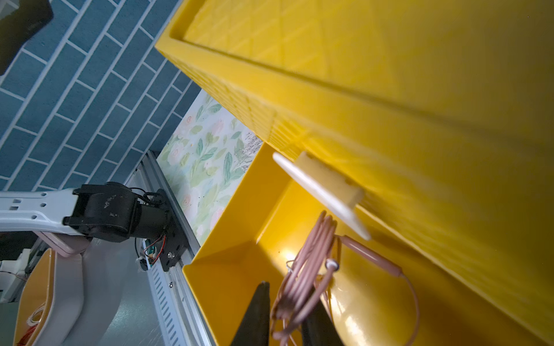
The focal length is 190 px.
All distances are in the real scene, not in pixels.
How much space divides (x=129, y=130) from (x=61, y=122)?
0.440 feet

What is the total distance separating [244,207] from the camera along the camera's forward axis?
187mm

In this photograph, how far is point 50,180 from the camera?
510mm

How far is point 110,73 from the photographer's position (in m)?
0.491

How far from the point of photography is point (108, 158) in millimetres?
568

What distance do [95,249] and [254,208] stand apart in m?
0.670

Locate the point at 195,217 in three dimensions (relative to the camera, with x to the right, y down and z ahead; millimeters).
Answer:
(-171, 73, 396)

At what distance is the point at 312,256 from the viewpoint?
8.3 centimetres

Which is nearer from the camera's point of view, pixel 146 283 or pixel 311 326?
pixel 311 326

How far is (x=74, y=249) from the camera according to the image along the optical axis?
56.7 cm

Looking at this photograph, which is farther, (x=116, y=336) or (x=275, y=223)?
(x=116, y=336)

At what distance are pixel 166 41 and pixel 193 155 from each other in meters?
0.425

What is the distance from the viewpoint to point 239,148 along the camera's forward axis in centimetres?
39.5

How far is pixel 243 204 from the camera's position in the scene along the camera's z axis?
186mm

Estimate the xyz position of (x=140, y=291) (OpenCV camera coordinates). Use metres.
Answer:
(-0.294, 0.220, 0.410)

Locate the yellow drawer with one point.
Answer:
(228, 269)

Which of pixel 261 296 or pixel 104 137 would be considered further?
pixel 104 137
